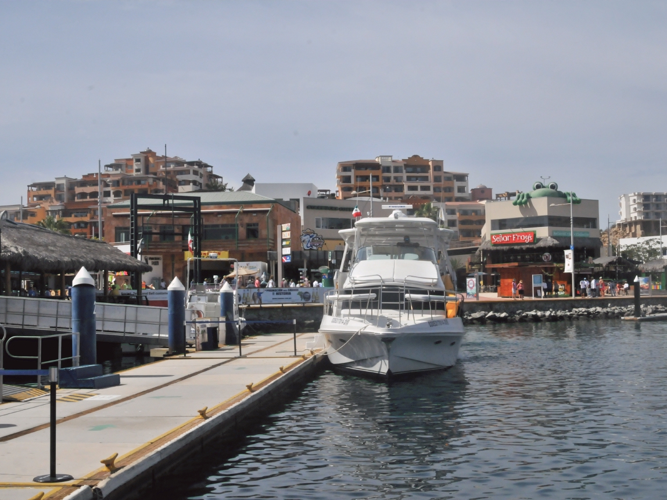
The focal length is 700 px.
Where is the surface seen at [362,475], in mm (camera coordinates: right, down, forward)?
(476, 3660, 11391)

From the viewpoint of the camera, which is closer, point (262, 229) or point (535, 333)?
point (535, 333)

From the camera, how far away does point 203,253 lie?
65606 millimetres

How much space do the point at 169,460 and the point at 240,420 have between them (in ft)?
13.3

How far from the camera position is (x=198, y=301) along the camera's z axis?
34.0 meters

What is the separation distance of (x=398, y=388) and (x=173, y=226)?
52.3 metres

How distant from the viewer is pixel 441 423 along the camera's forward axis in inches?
610

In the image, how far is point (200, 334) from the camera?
2829 cm

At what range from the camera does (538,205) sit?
78.2 metres

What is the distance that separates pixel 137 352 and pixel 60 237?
21.4ft

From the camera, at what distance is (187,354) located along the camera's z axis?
87.1ft

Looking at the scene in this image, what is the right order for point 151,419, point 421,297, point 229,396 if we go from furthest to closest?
point 421,297 → point 229,396 → point 151,419

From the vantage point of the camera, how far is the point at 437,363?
23.2 m

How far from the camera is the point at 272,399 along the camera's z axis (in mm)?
17890

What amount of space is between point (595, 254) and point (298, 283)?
3665 cm

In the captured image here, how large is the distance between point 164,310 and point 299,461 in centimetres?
1871

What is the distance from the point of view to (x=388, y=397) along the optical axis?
19.2 meters

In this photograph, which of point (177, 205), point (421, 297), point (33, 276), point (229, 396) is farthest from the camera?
point (33, 276)

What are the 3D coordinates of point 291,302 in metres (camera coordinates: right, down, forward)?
(-2.70, 3.45, 45.90)

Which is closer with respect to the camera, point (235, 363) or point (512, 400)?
point (512, 400)

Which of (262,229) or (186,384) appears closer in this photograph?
(186,384)

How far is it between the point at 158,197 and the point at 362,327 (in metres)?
20.0

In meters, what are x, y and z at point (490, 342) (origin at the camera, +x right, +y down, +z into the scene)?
(8.10, 4.76, 36.14)
